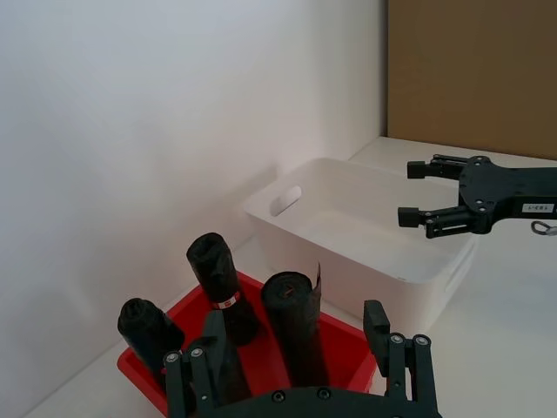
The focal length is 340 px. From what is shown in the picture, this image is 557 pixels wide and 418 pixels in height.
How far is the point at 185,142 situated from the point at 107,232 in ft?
0.53

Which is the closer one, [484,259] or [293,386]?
[293,386]

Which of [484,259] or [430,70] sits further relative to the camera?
[430,70]

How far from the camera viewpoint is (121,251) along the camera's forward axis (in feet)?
1.51

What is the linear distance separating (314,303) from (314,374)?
0.09 meters

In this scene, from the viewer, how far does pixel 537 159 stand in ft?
2.32

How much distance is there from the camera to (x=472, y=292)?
46.7 centimetres

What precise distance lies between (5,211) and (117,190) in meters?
0.12

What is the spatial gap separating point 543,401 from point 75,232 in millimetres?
542

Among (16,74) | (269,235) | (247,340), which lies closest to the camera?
(16,74)

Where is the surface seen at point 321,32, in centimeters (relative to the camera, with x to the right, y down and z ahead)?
(8.0, -32.8, 65.4)

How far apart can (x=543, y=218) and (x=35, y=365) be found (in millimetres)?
561

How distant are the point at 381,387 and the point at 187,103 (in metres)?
0.43

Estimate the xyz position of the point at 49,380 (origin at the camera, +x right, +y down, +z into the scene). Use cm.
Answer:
(-29.0, 22.2, 42.7)

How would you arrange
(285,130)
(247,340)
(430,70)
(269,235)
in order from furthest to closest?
(430,70), (285,130), (269,235), (247,340)

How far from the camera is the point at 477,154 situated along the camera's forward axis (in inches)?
30.18

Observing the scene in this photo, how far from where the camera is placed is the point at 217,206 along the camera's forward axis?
1.865ft

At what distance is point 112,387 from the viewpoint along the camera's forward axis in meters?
0.43

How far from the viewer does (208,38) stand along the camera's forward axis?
0.48 metres

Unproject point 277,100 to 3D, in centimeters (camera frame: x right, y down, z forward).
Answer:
(-0.5, -18.5, 61.2)

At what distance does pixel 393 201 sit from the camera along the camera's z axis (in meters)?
0.55

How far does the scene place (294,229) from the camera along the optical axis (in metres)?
0.62

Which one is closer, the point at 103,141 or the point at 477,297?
the point at 103,141
